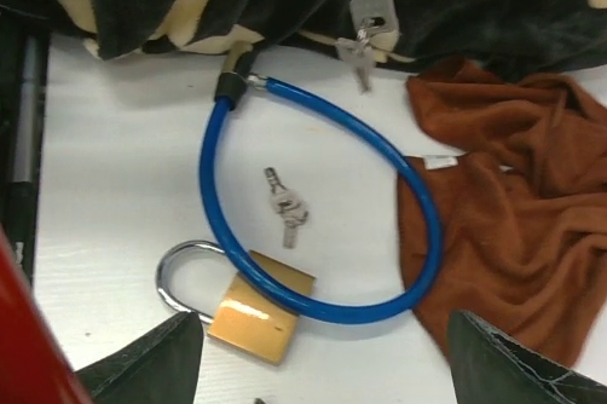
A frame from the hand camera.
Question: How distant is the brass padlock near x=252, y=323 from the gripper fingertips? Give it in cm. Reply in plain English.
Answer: Distance from the fingertips to the brass padlock near x=252, y=323: 19.3 centimetres.

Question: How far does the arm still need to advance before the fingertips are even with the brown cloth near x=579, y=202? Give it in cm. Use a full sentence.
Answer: Projected onto the approach axis, the distance from the fingertips to the brown cloth near x=579, y=202 comes to 23.3 centimetres.

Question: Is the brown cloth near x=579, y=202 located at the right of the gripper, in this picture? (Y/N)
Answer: Y

